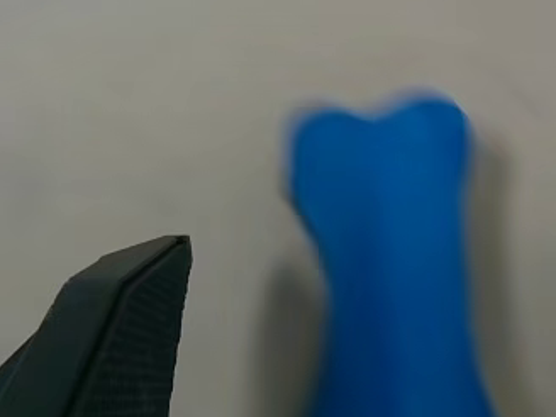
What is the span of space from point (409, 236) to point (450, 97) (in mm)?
34

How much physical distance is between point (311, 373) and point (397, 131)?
4.8 cm

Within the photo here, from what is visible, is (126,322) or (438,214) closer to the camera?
(126,322)

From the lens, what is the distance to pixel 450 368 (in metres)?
0.114

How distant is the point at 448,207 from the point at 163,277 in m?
0.060

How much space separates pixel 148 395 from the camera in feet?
0.266

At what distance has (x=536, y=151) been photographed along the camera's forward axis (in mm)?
133

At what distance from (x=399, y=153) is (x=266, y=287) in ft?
0.117

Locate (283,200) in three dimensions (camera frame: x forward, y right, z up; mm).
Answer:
(133, 1, 2)

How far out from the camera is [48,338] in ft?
0.225

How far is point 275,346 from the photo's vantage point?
123 mm

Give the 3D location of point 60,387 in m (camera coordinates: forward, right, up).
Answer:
(0.063, -0.020, -0.016)

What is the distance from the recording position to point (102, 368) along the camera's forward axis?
0.067m

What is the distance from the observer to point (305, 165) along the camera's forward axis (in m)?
0.130

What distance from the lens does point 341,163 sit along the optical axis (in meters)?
0.128

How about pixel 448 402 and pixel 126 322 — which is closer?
pixel 126 322

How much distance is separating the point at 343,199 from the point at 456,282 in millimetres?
26

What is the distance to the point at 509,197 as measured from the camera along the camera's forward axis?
13.1cm

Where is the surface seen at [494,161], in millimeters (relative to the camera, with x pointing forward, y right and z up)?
(133, 44, 9)
